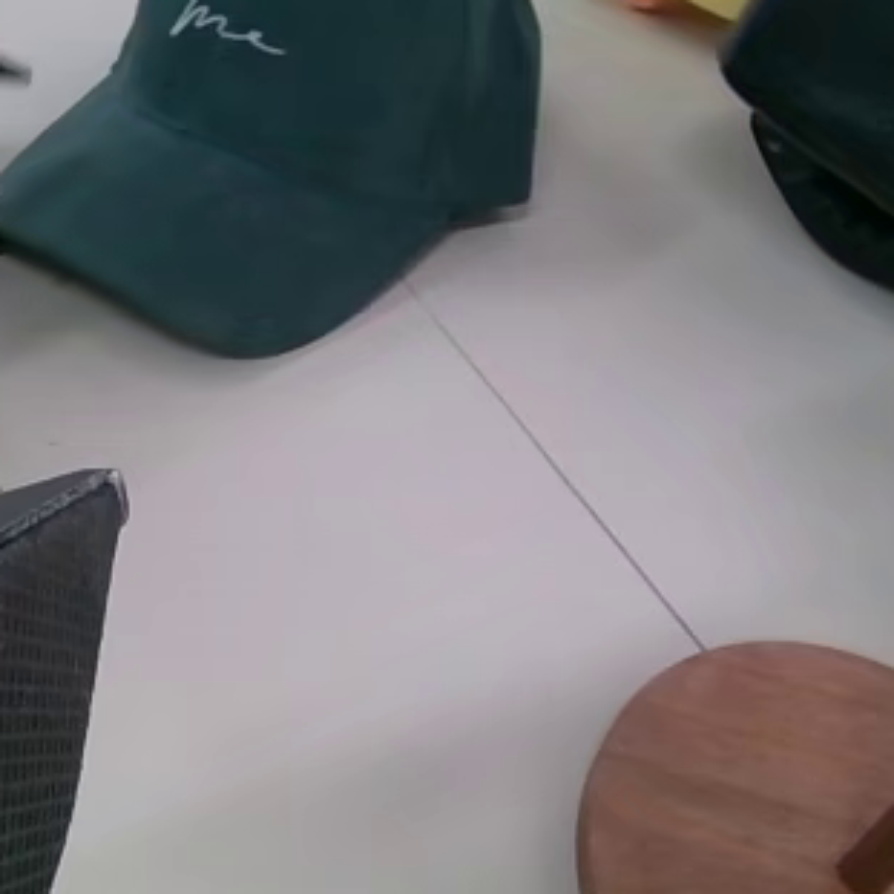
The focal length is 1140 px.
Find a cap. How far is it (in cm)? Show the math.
Position in the image: (317, 104)
Edges: (139, 9), (468, 220)
Size in pixels = √((468 - 139)² + (220 - 9)²) = 391 px
Actual size ≈ 15.5 cm
Depth = focal length · actual size / size in pixels = 1140 · 15.5 / 391 = 45.2 cm
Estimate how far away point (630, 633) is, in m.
0.34
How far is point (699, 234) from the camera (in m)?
0.51
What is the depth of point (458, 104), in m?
0.46
